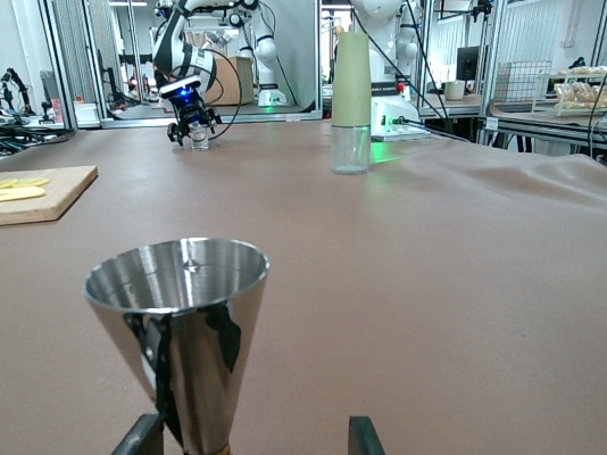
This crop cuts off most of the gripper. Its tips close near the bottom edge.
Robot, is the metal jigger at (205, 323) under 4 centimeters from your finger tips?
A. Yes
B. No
B.
